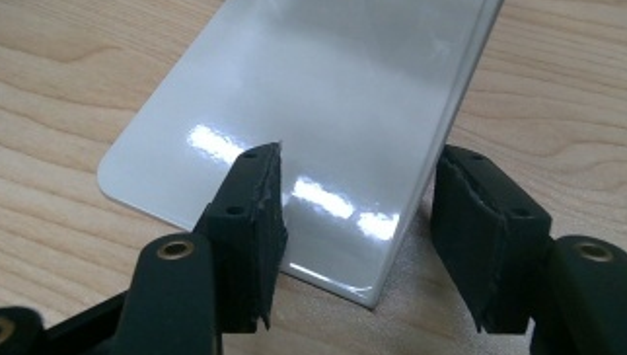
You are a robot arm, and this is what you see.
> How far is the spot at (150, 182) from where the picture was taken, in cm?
11.9 cm.
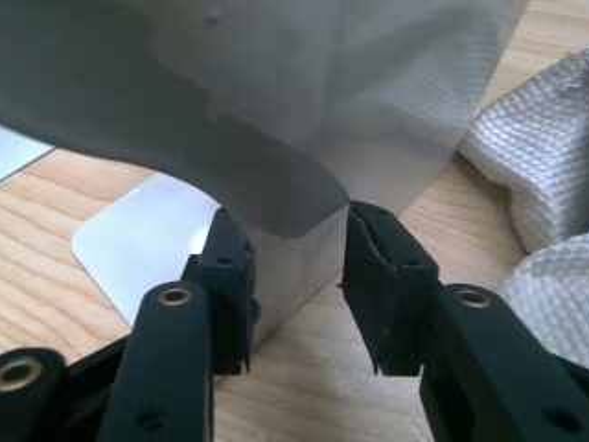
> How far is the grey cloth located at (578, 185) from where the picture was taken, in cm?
13.7 cm.
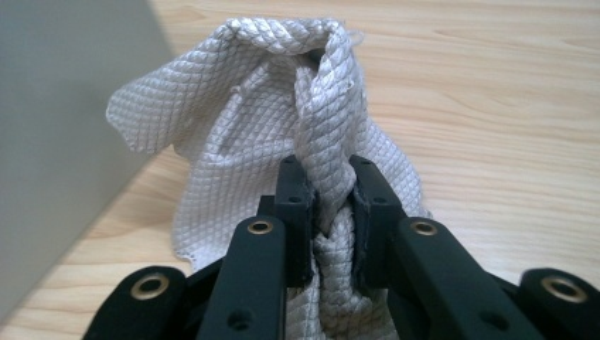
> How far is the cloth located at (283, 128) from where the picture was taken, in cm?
10.5 cm.
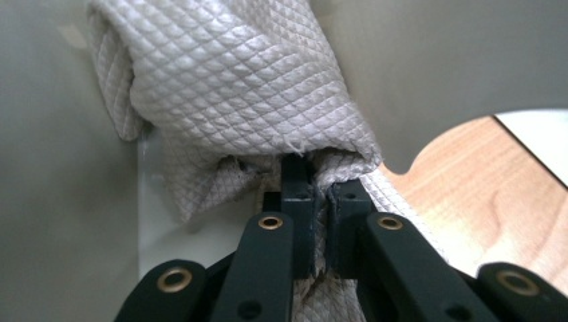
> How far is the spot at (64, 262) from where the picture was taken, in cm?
10.2 cm.
